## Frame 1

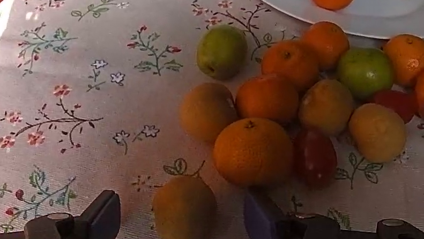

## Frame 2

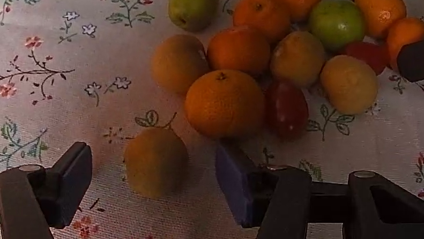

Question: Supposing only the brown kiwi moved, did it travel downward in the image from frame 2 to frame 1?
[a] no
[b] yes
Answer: b

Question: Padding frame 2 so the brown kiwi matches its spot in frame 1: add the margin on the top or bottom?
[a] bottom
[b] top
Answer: b

